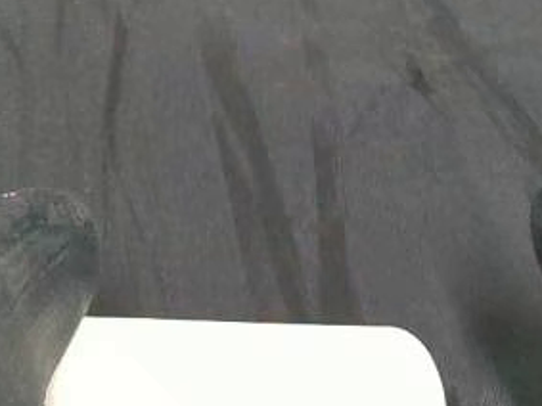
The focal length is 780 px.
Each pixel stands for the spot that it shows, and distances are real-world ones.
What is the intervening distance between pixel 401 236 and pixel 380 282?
0.012 meters

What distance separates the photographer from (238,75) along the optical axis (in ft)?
0.570

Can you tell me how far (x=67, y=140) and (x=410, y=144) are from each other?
73 millimetres

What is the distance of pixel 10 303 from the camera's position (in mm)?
73

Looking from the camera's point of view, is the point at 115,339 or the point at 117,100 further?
the point at 117,100

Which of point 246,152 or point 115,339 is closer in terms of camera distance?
point 115,339

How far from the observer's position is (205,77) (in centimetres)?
17.2

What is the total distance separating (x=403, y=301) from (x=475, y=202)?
30 millimetres

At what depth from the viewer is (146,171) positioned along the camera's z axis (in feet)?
0.501

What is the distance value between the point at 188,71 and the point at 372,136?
0.142ft

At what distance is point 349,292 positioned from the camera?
0.142 meters

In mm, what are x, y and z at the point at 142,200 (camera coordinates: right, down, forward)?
(-25, -1, 148)

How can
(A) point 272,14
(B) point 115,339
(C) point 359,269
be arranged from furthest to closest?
(A) point 272,14 → (C) point 359,269 → (B) point 115,339

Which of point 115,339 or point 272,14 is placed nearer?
point 115,339

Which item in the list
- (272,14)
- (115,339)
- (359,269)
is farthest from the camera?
(272,14)

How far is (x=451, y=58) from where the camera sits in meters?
0.191

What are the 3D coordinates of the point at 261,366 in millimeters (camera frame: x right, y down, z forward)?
(-1, 22, 108)

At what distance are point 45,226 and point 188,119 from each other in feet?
0.267

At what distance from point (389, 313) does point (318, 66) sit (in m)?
0.067

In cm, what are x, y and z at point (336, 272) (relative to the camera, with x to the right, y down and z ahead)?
(1.2, 1.2, 14.4)

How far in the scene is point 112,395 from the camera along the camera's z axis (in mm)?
102

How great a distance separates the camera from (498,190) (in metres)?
0.162

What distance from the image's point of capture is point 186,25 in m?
0.182
